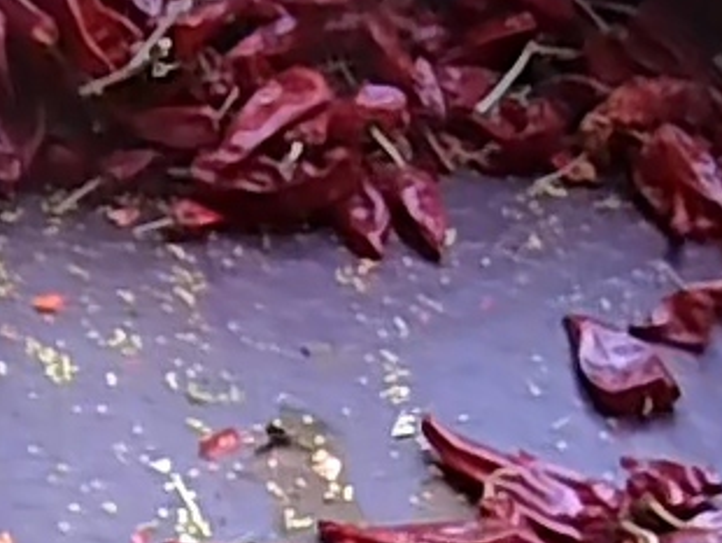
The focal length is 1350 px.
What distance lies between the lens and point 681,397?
2.094 ft

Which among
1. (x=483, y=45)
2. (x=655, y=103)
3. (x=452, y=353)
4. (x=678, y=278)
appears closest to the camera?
(x=452, y=353)

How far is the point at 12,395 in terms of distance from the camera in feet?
1.96

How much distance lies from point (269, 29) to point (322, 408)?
270mm

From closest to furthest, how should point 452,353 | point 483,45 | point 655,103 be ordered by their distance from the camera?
1. point 452,353
2. point 655,103
3. point 483,45

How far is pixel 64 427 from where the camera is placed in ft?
1.91

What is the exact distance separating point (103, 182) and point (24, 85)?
0.222ft

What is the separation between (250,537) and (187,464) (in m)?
0.05

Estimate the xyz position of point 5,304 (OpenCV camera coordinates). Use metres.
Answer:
(-0.175, 0.016, 0.656)

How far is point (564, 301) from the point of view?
0.70 meters

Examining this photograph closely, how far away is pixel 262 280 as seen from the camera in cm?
69.2

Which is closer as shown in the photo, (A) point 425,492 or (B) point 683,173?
(A) point 425,492

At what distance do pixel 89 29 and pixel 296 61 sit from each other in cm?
12.9

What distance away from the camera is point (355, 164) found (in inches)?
29.21

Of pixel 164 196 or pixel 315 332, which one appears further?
pixel 164 196

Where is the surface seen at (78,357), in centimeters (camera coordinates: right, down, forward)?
(-13.2, 4.0, 62.4)

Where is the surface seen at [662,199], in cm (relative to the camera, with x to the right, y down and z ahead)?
(16.7, -4.0, 77.4)

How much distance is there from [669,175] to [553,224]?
71mm

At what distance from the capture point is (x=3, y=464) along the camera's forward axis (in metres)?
0.56

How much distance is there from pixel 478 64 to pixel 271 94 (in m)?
0.19

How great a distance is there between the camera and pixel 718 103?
822 millimetres

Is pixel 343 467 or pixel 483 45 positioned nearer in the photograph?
pixel 343 467

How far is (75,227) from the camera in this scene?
0.72 meters
